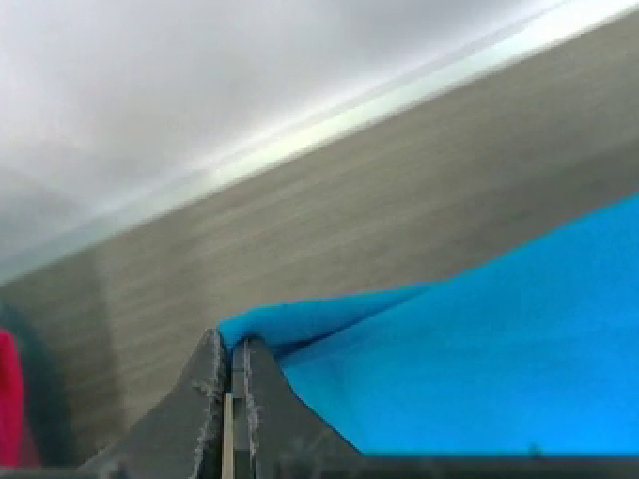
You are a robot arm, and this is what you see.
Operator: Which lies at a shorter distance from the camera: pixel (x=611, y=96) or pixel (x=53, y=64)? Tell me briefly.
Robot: Closer: pixel (x=53, y=64)
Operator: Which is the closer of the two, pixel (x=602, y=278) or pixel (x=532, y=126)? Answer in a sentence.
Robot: The closer one is pixel (x=602, y=278).
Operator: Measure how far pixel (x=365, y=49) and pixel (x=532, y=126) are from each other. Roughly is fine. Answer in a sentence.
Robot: I'd say 7 centimetres.
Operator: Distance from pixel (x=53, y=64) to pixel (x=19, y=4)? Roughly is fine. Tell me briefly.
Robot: About 3 centimetres.
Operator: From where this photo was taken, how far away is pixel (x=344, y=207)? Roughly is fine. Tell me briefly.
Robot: Estimated at 30 centimetres.
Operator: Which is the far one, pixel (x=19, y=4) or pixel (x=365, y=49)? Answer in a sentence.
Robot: The farther one is pixel (x=365, y=49).
